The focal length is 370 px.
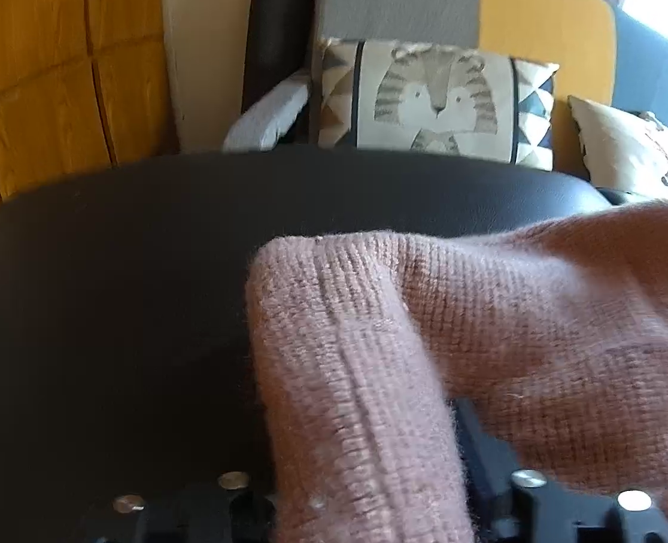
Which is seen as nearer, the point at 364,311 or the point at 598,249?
the point at 364,311

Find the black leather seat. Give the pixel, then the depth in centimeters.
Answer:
(102,287), 21.8 centimeters

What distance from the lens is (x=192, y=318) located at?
7.58 inches

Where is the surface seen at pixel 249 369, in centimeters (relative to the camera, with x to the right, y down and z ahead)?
(-4.0, 4.5, 16.6)

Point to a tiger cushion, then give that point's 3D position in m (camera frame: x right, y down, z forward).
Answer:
[437, 99], at (0.192, -0.346, 0.653)

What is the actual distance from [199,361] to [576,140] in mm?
900

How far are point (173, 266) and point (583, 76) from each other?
956 mm

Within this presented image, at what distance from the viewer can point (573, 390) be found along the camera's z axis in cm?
9.3

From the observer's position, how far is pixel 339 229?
252 millimetres

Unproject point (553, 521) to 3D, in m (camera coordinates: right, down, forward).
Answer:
(0.042, 0.048, 0.050)

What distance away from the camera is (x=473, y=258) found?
0.435 ft

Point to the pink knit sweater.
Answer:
(592, 347)

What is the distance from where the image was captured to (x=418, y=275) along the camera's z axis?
12.3cm

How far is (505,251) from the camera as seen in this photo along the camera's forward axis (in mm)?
147

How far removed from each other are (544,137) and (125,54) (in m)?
1.06

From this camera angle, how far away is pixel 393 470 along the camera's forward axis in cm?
6.8

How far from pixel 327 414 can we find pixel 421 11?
2.886 feet

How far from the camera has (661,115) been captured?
2.158 ft

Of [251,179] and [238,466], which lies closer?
[238,466]

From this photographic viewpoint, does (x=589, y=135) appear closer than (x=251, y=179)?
No
